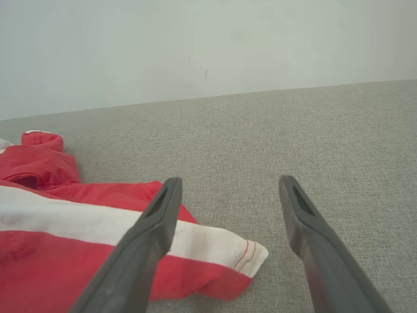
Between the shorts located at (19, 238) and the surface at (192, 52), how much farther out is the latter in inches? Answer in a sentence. The gap is 16.9 inches.
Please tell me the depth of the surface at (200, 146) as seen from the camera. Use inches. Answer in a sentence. I'd estimate 11.2 inches.
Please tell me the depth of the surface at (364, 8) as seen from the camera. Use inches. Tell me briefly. About 19.1 inches.
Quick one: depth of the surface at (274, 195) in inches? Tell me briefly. Estimated at 8.0 inches.
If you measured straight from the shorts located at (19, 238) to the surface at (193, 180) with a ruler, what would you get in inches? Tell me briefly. Around 5.2 inches, point to point.
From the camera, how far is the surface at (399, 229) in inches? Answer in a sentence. It's 6.1 inches away.
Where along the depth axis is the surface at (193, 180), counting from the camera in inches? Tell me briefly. Looks like 9.3 inches.
